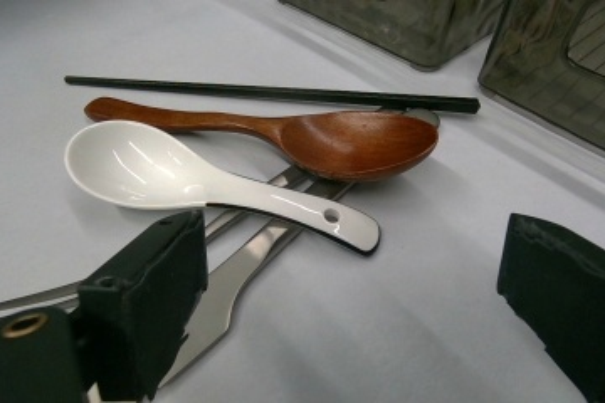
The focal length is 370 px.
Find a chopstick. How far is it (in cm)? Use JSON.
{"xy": [446, 104], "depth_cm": 18.4}
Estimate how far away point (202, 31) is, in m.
0.258
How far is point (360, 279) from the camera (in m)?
0.135
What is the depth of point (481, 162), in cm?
16.9
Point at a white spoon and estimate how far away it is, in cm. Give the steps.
Position in the image: (131, 165)
Edge pixels: (68, 148), (376, 225)
Apparent span = sqrt((376 - 68)**2 + (225 - 148)**2) = 317 px
True span ~ 13.2 cm
Distance = focal length * true span / apparent span = 370 * 13.2 / 317 = 15.4 cm
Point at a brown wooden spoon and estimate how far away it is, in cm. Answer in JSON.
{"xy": [352, 146], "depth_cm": 14.9}
